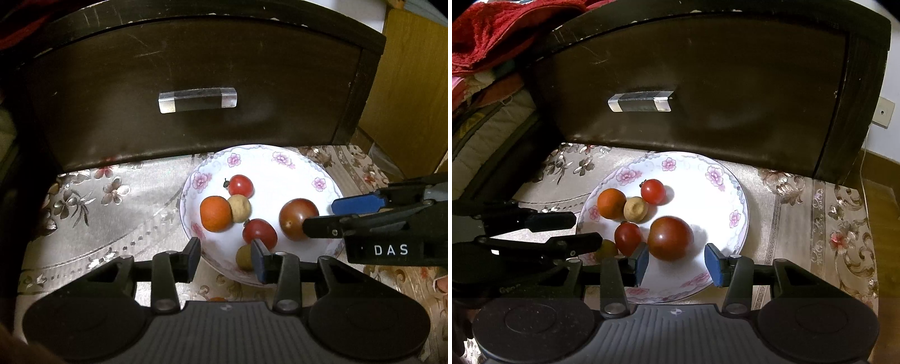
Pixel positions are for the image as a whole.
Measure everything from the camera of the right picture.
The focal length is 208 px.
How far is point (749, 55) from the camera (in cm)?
15.2
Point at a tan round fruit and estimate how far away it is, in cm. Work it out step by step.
Position in the image: (635, 209)
Edges: (624, 207), (647, 212)
Apparent size = √((647 - 624)² + (212 - 207)²) = 24 px
Actual size ≈ 2.6 cm
Distance from the camera = focal length × actual size / apparent size = 208 × 2.6 / 24 = 22.5 cm
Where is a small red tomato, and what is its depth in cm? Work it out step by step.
Position in the image: (653, 191)
Edges: (653, 179), (653, 205)
Apparent size = 205 - 179 = 26 px
Actual size ≈ 3.0 cm
Distance from the camera = focal length × actual size / apparent size = 208 × 3.0 / 26 = 24.0 cm
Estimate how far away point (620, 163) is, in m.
0.30
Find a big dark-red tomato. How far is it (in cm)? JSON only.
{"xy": [671, 238], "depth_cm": 17.0}
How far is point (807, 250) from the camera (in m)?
0.17
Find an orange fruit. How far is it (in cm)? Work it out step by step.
Position in the image: (611, 203)
Edges: (609, 219), (613, 188)
Apparent size = √((613 - 609)² + (219 - 188)²) = 31 px
Actual size ≈ 3.4 cm
Distance from the camera = focal length × actual size / apparent size = 208 × 3.4 / 31 = 22.8 cm
